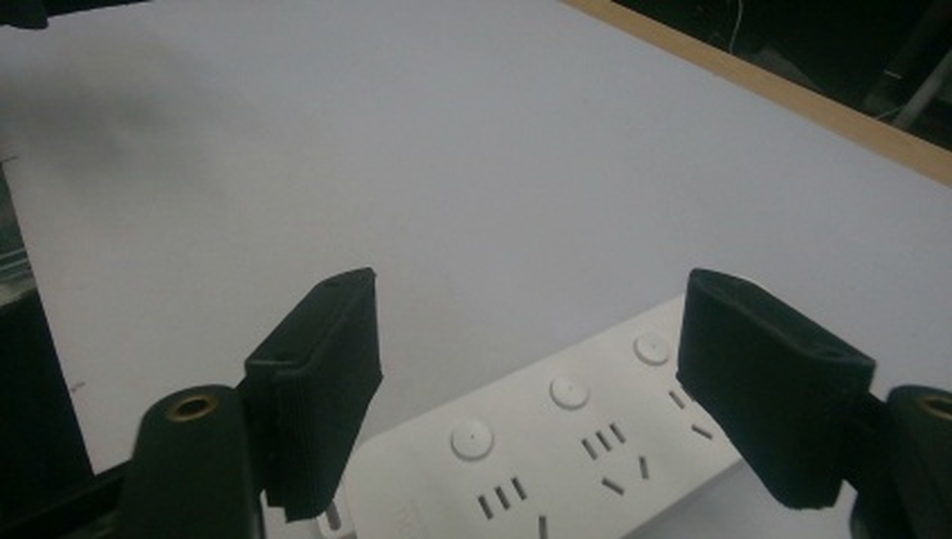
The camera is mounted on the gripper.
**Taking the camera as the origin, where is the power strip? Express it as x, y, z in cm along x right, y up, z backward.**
(3.4, -6.5, -17.4)

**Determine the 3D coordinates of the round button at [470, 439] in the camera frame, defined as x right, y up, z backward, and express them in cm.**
(-0.2, -6.0, -17.3)

